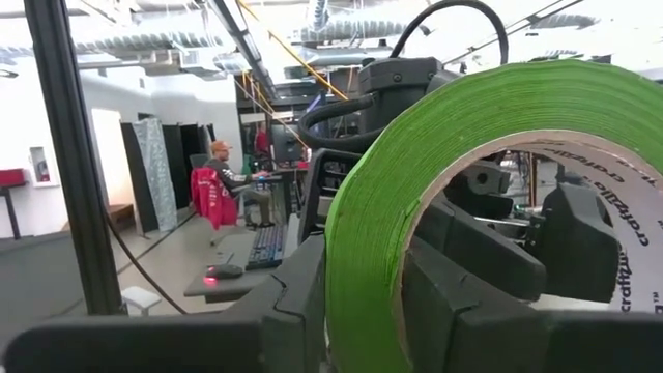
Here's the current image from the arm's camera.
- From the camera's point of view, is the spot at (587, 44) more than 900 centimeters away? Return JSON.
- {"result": false}
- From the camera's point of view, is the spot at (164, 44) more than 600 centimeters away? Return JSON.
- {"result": false}
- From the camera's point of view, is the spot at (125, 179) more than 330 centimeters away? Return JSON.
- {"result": true}
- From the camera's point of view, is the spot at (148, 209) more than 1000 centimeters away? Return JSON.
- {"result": false}
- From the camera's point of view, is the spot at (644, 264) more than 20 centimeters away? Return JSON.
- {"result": false}
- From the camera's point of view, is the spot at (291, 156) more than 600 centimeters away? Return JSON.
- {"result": false}
